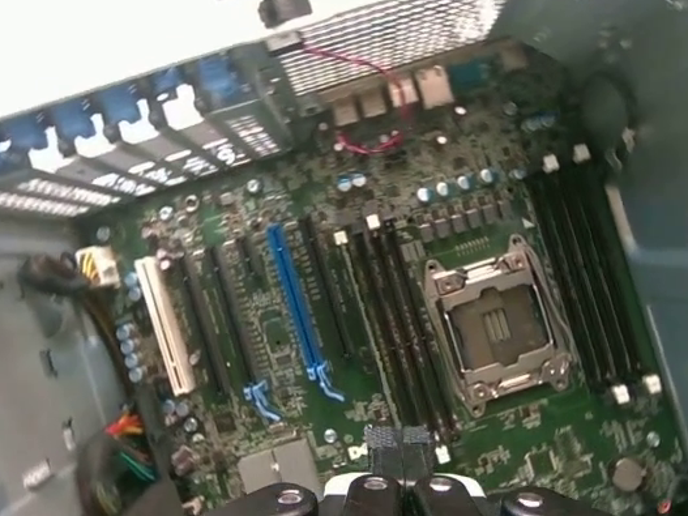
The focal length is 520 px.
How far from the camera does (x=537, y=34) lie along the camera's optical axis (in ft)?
0.842

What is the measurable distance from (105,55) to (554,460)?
1.069 feet

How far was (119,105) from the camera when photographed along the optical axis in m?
0.212

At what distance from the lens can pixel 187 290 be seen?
0.323 metres

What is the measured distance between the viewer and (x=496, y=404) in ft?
1.058

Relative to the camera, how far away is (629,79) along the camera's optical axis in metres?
0.260

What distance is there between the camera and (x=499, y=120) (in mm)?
324

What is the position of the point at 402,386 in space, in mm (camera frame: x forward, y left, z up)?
(321, -37, -80)

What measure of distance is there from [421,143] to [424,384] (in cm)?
15.3

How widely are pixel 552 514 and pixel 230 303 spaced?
0.261 meters

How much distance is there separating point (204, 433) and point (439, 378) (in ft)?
0.502

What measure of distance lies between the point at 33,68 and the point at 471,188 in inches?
9.34

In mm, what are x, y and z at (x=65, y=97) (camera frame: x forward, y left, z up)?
(182, 97, 56)

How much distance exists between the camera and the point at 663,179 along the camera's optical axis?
25.9 cm

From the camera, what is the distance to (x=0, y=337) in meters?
0.249

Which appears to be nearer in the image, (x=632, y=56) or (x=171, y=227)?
(x=632, y=56)

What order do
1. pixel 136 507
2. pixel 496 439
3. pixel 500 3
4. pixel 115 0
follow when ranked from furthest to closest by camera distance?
pixel 115 0 > pixel 496 439 > pixel 136 507 > pixel 500 3

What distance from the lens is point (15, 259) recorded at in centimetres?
27.4

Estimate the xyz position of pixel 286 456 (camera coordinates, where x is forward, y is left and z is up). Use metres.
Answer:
(0.322, 0.035, -0.123)

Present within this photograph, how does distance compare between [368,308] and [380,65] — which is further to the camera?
[368,308]

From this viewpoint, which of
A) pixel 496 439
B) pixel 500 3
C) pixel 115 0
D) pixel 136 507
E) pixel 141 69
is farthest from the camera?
pixel 115 0

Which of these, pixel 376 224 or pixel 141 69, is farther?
pixel 376 224

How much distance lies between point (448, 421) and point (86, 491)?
202mm
